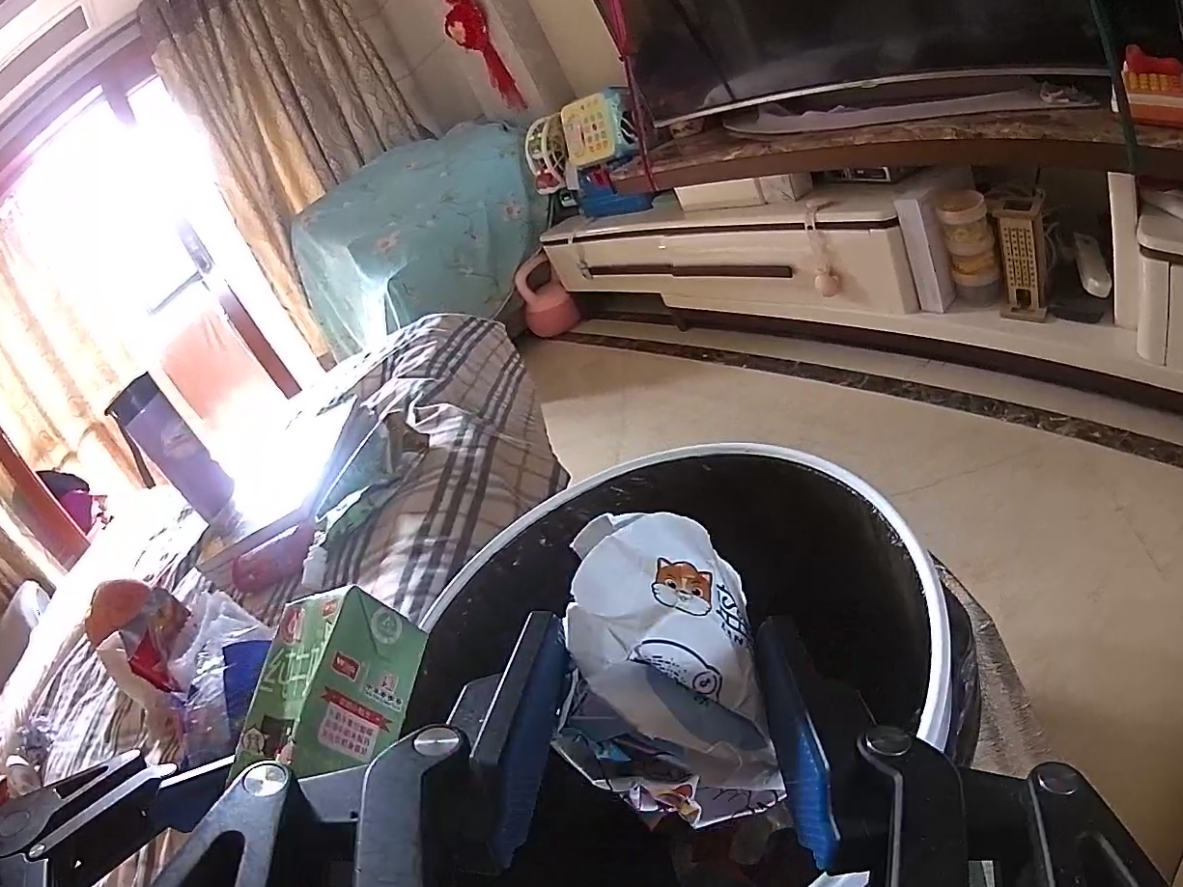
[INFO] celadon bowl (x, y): no celadon bowl visible
[INFO] pixel of the bin: [922, 574]
